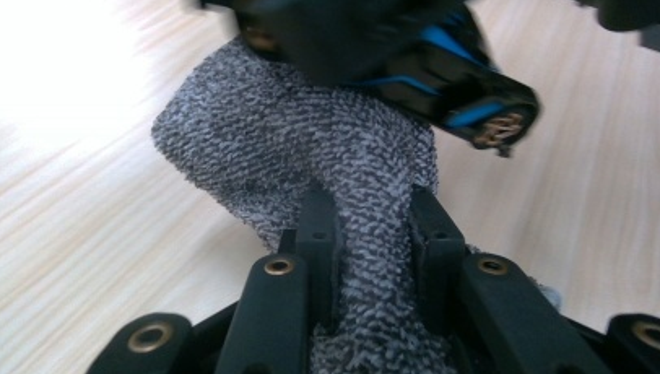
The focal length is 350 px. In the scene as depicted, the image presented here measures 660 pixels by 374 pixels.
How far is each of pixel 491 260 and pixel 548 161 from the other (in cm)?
19.0

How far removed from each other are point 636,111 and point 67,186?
1.240ft

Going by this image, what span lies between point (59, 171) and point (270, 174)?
152mm

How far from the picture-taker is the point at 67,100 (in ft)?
0.699

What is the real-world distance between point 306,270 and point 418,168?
4.9 centimetres

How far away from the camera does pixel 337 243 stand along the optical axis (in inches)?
3.13

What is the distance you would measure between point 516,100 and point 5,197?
0.763ft

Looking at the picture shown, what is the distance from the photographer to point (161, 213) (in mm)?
179

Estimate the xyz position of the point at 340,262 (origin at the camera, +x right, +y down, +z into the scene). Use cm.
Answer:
(0.2, 1.7, 8.1)

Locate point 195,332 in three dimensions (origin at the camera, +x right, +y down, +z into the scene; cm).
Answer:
(-2.4, 2.6, 6.3)

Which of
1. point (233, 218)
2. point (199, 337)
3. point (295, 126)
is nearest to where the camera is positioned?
point (199, 337)

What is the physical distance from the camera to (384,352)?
7.1 centimetres

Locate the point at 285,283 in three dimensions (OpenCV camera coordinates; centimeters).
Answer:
(-0.8, 1.8, 6.5)

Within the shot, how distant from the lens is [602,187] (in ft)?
0.713

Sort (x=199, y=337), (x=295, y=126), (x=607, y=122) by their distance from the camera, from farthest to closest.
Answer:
(x=607, y=122) > (x=295, y=126) > (x=199, y=337)

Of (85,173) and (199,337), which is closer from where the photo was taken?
(199,337)

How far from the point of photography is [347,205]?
8.7cm

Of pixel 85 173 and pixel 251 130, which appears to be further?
pixel 85 173

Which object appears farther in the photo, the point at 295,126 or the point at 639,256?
the point at 639,256

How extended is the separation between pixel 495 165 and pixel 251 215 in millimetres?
168

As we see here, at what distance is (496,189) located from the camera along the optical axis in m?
0.209

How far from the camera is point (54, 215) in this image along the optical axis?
0.173 meters

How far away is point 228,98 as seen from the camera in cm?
9.6
